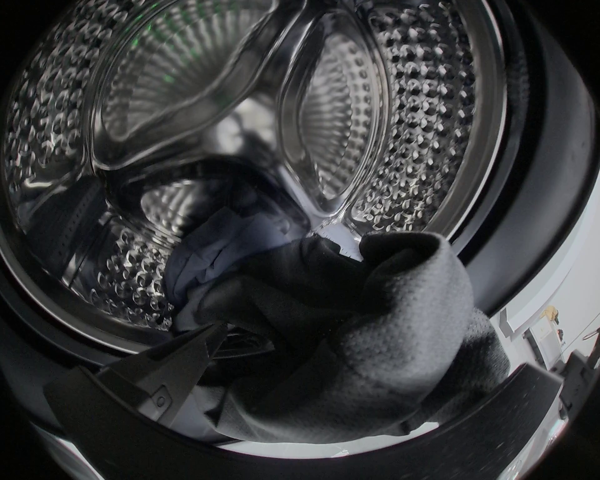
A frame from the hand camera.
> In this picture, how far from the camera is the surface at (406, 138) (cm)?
Looks like 21.4 cm.
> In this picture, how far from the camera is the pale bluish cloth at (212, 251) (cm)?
Looks like 21.9 cm.
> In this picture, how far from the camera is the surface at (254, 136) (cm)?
Looks like 19.3 cm.
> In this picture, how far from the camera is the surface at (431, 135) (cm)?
Looks like 17.1 cm.
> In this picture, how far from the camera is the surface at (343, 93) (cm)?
Looks like 21.0 cm.
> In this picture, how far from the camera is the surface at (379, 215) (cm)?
Looks like 29.9 cm.
